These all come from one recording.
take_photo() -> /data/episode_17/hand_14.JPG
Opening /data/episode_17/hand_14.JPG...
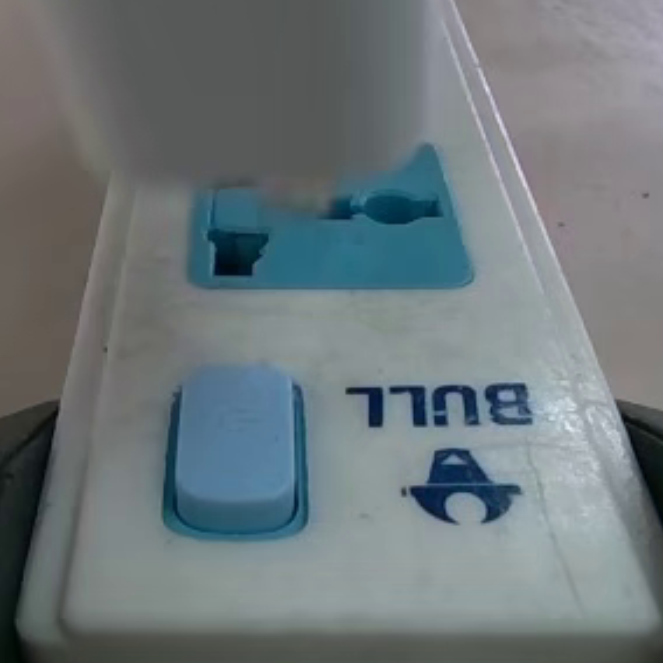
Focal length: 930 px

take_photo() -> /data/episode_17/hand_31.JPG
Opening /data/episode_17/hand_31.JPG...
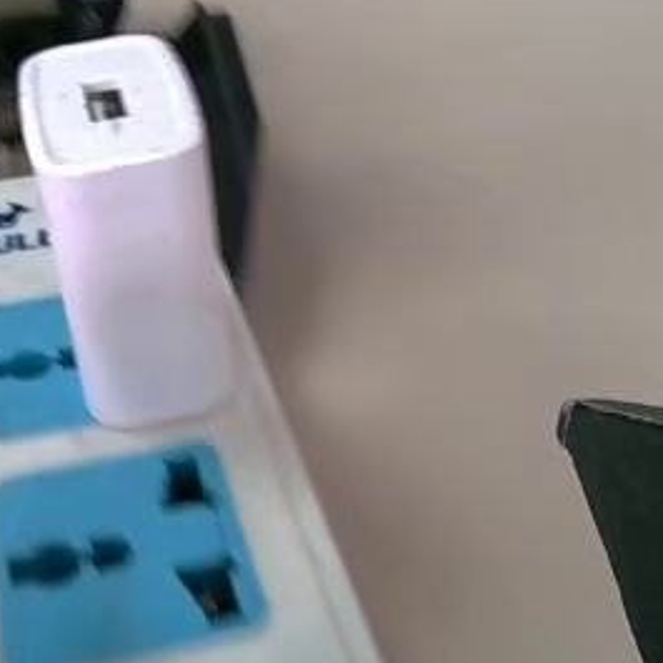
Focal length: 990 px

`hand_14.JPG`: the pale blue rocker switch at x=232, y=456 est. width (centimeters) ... 1.2
